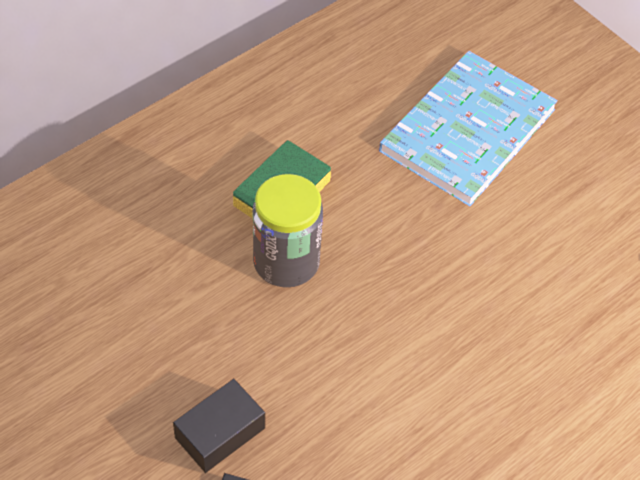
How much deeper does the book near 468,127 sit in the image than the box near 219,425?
0.9 feet
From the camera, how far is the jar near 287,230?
4.3 feet
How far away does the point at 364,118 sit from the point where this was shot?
5.1 feet
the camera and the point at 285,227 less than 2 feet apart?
no
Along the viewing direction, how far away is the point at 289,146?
4.9 feet
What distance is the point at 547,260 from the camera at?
4.8 feet
